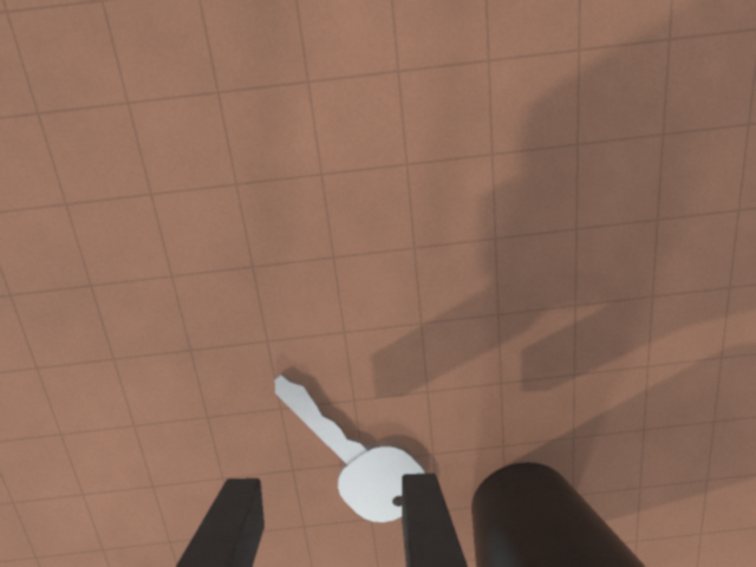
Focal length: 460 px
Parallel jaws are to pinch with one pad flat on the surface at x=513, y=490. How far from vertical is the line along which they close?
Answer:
81°.
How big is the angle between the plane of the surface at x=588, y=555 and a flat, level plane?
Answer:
81°.
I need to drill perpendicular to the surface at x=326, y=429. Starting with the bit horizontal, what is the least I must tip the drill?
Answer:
90°.
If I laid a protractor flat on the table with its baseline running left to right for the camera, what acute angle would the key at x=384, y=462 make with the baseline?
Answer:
51°.
